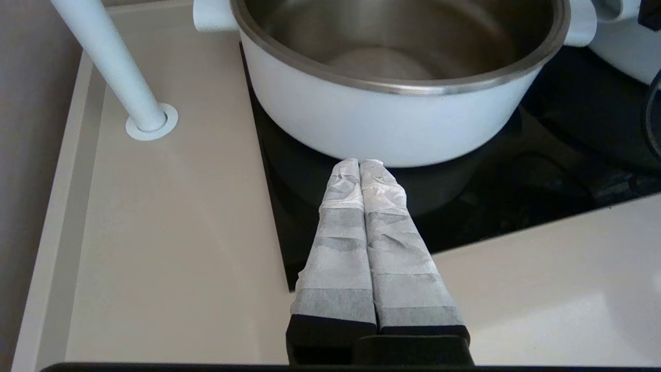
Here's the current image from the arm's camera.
Measured from the camera, the farther of the surface at (166, 265) and the surface at (82, 76) is the surface at (82, 76).
From the viewpoint of this photo, the surface at (177, 151) is 14 inches away.
The surface at (288, 148) appears at a camera distance of 14 inches.
Taking the surface at (120, 259) as the reference, the surface at (96, 81) is farther away by 4 inches.
